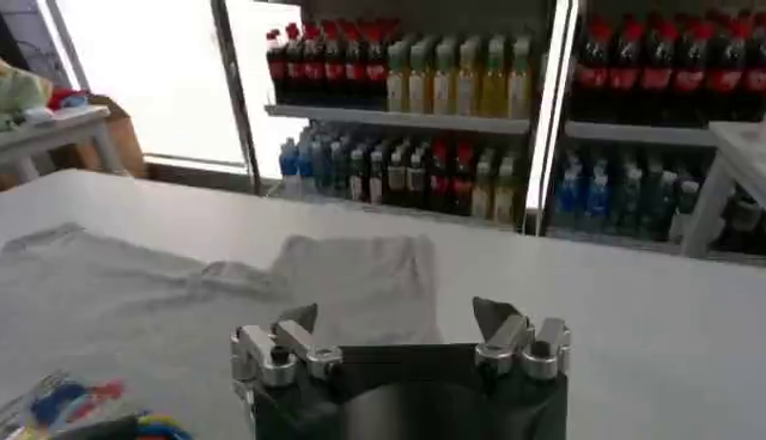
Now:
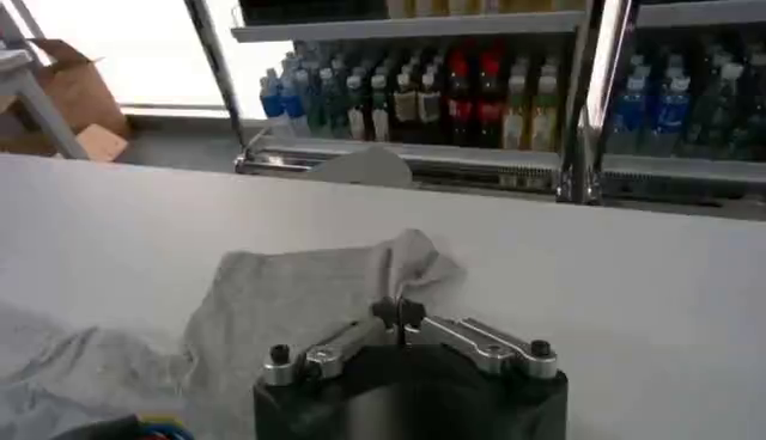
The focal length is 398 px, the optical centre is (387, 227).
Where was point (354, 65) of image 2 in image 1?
[359, 141]
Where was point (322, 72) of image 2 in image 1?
[332, 144]
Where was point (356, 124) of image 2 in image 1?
[355, 188]
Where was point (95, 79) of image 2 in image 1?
[129, 131]
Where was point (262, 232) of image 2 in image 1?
[307, 229]
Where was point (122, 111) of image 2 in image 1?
[144, 159]
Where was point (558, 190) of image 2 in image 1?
hidden
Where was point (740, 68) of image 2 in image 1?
[640, 172]
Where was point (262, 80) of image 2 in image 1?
[282, 146]
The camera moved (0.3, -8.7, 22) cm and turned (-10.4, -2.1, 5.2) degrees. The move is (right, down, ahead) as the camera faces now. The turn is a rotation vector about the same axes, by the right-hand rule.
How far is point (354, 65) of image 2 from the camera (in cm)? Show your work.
In image 1: (359, 141)
Lens distortion: small
With the camera's turn undone = (359, 141) rotated by (10.4, 2.1, -5.2) degrees = (361, 64)
Disparity in x = 361 - 354 = 7 px, too small to triangulate
Depth by eye ≈ 115.4 cm
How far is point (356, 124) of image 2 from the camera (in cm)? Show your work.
In image 1: (355, 188)
Lens distortion: small
With the camera's turn undone = (355, 188) rotated by (10.4, 2.1, -5.2) degrees = (362, 116)
Disparity in y = 116 - 124 = -8 px, too small to triangulate
Depth by eye ≈ 114.9 cm
